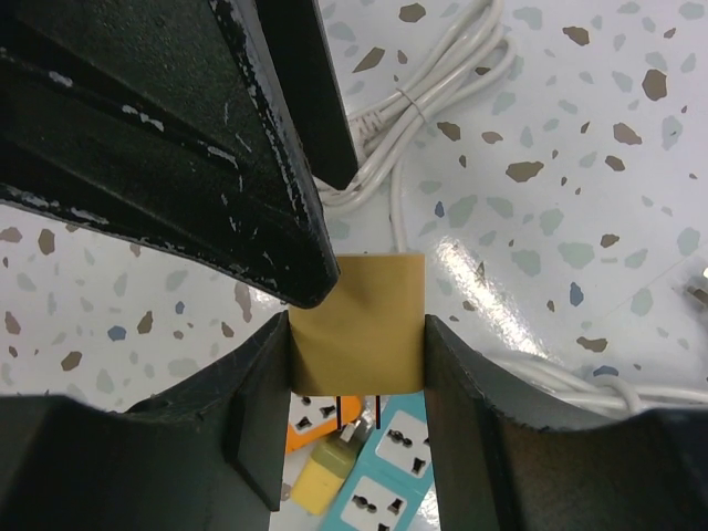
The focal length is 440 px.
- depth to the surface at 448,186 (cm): 30.7
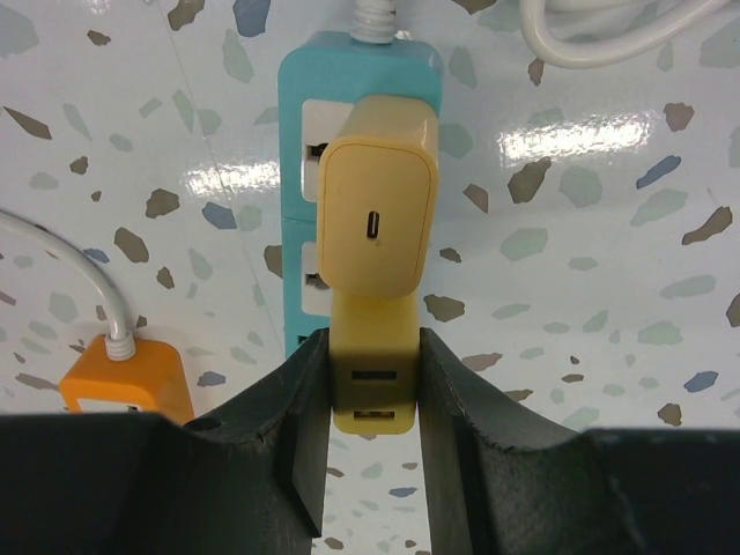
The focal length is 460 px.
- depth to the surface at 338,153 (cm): 10.0
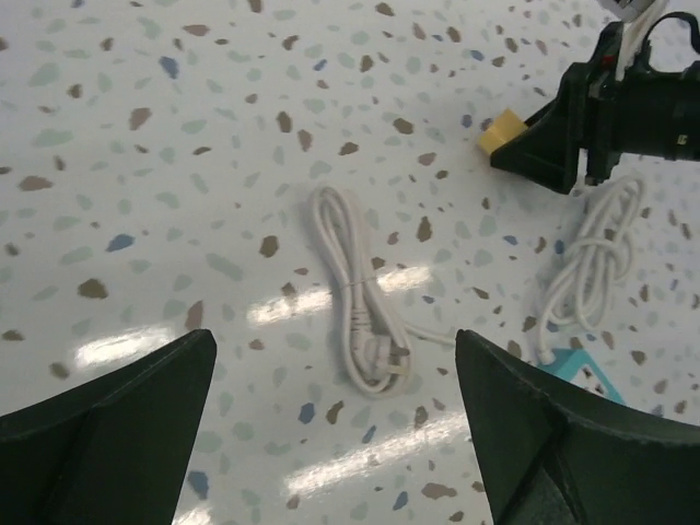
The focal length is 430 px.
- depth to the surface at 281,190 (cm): 35.9
